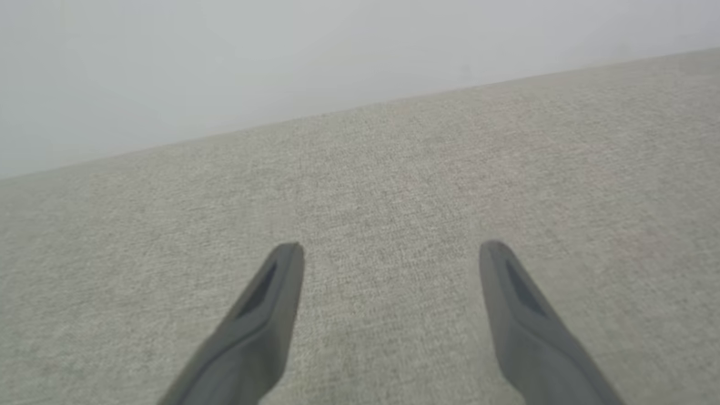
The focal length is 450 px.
Estimate, in the real 3D scene, the distance from the point at (231, 392) to the point at (278, 142). Tell me briefly.

Approximately 22.8 cm.

Which is more close to camera, the point at (438, 96) or the point at (231, 392)? Tell me briefly.

Pretty sure it's the point at (231, 392).

How far is the point at (5, 308) from me, looking through this camera? Tell me briefly.

The camera is 18.7 cm from the point at (5, 308).

please estimate depth for the point at (420, 61)
Tell me briefly.

About 49.8 cm from the camera.

please estimate depth for the point at (176, 101)
Tell me briefly.

Estimated at 49.2 cm.

How far does the camera sit from the point at (278, 142)? Tell me briefly.

Its depth is about 29.0 cm.

Based on this photo, what's the distance between the point at (420, 61) and the point at (5, 308)? Tell me briefly.

That's roughly 42.5 cm.

